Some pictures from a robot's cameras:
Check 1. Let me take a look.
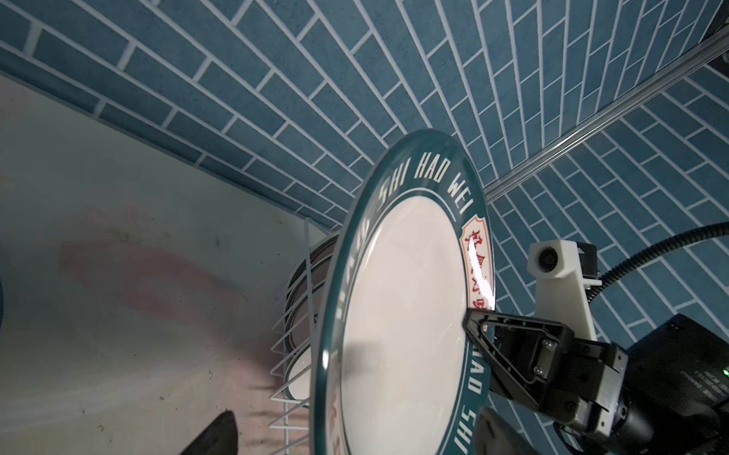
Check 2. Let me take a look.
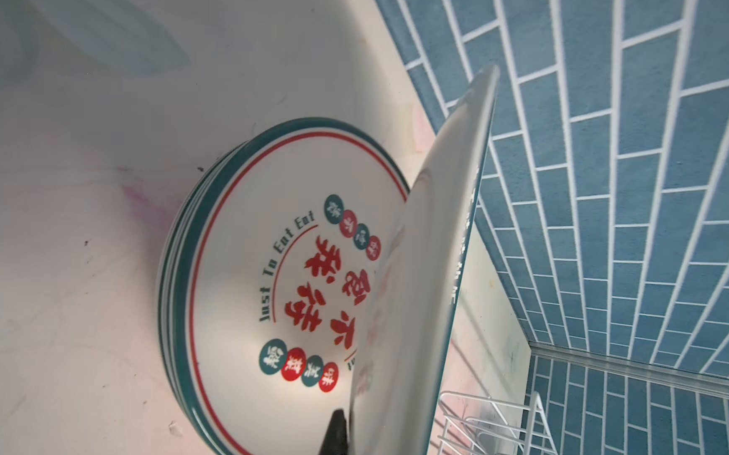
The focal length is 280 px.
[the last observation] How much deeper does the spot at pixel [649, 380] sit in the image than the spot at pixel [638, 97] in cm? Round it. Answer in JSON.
{"answer_cm": 40}
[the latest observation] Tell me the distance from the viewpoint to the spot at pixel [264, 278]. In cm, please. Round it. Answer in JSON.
{"answer_cm": 15}
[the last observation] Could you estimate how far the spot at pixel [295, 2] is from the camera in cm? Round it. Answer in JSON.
{"answer_cm": 22}
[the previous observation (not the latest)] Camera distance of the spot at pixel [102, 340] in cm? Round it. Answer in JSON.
{"answer_cm": 22}
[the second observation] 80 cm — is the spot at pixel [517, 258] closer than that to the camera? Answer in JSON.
{"answer": true}
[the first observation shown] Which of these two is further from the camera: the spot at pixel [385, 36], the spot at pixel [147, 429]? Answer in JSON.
{"answer": "spot at pixel [385, 36]"}
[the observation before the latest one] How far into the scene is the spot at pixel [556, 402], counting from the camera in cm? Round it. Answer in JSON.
{"answer_cm": 18}
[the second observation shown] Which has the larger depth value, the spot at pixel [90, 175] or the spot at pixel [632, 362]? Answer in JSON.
{"answer": "spot at pixel [632, 362]"}
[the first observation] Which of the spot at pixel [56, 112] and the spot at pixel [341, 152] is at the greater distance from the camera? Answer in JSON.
{"answer": "spot at pixel [341, 152]"}
